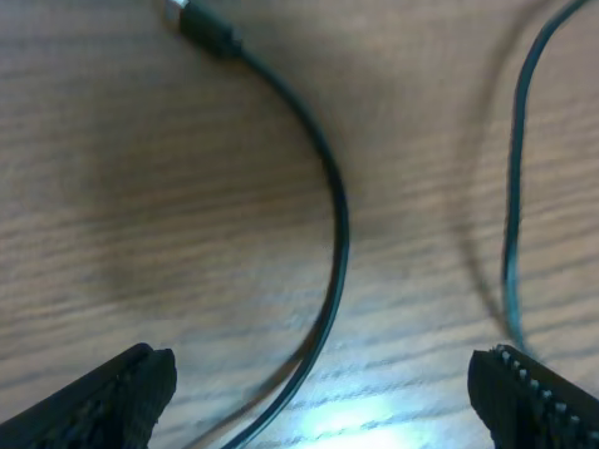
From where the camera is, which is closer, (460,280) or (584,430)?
(584,430)

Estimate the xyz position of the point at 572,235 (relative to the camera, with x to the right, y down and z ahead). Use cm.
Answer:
(12.0, 0.5, 17.2)

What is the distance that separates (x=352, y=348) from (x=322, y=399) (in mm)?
23

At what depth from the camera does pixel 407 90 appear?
166 mm

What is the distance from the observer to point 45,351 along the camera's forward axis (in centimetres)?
15.3

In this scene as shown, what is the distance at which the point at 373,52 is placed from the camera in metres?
0.17

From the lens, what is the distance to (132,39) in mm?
157

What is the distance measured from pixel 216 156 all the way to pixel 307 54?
0.05 m

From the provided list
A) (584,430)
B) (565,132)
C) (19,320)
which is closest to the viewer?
(584,430)

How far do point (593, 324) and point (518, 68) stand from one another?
0.12 metres

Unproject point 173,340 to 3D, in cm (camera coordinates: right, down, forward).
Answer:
(-4.7, 4.4, 15.7)

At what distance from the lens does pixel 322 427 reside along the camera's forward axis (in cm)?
16.1

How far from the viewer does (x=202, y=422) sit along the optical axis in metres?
0.16

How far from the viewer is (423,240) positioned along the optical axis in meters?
0.17

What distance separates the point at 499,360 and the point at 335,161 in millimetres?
98

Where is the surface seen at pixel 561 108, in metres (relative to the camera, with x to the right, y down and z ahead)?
(0.116, -0.051, 0.172)

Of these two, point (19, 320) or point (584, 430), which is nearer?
point (584, 430)

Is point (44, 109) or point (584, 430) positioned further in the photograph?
point (44, 109)

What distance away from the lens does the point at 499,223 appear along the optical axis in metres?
0.17

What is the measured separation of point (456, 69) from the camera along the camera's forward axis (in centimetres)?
16.8

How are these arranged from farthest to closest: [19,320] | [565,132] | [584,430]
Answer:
[565,132] > [19,320] > [584,430]

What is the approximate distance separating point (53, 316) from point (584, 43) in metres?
0.25
